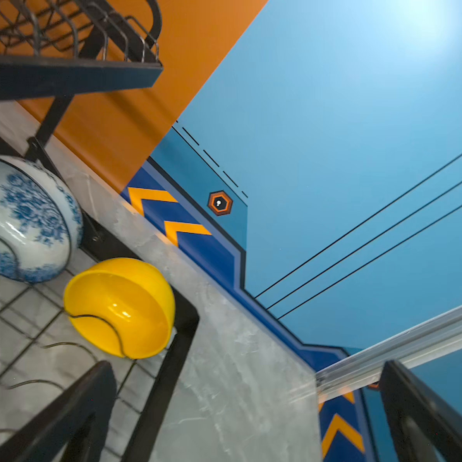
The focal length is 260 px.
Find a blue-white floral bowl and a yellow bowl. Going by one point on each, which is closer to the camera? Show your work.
Blue-white floral bowl: pixel (9, 217), depth ~ 27.1 cm
Yellow bowl: pixel (122, 310), depth ~ 30.1 cm
Compare the depths: 27.1 < 30.1
Closer to the camera: blue-white floral bowl
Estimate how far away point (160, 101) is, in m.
0.396
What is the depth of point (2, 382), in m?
0.220
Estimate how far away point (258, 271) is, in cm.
51.7
